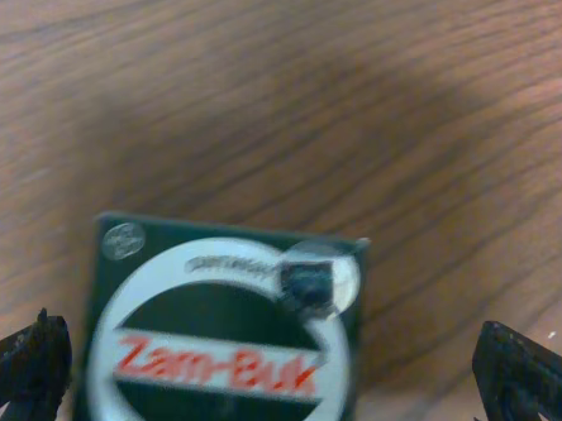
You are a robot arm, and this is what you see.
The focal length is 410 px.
From the camera's point of view, is point (167, 298) more than 4.1 cm away?

yes

From the camera's point of view, is point (467, 138) more than 8 cm away?

yes

From the camera's point of view, is point (193, 189) more than 20 cm away?

no

From the camera's point of view, is point (522, 76) more than 5 cm away?

yes

From the camera's point of view, is point (243, 129) more than 16 cm away?

no

From the camera's point of view, is point (542, 153) more than 20 cm away?

no

